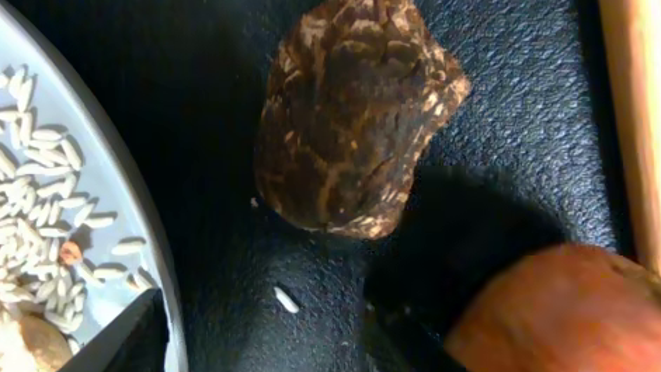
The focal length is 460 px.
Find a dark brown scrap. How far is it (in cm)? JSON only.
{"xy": [355, 107], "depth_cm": 6.5}
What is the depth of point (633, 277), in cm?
7.1
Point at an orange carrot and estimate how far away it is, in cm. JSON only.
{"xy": [580, 326], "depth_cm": 6.9}
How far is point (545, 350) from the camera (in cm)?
7.1
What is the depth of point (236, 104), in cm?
9.1
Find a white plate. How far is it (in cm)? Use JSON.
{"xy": [118, 200], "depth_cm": 9.8}
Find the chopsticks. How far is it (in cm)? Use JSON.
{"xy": [657, 79], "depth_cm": 7.2}
